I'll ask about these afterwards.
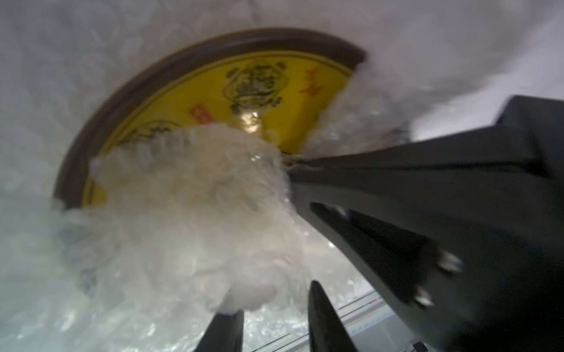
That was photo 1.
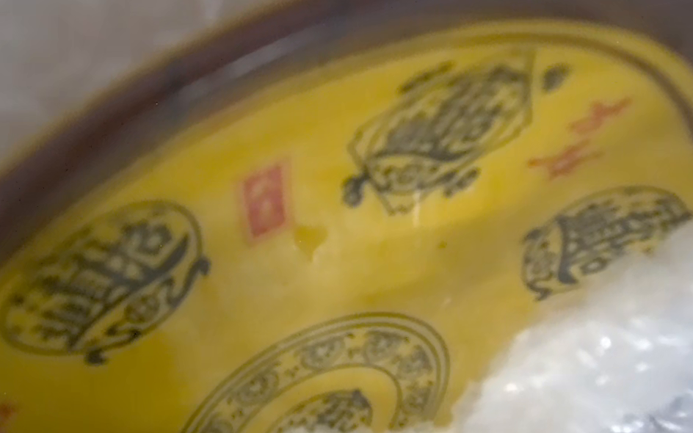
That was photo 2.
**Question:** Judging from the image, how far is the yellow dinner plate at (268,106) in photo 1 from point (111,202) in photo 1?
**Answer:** Best guess: 2.8 in.

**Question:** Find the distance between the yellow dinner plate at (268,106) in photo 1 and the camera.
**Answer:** 3.6 in, roughly.

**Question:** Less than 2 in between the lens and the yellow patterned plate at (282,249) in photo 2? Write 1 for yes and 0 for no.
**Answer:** 0

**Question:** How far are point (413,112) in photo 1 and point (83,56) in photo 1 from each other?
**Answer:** I'd say 5.6 in.

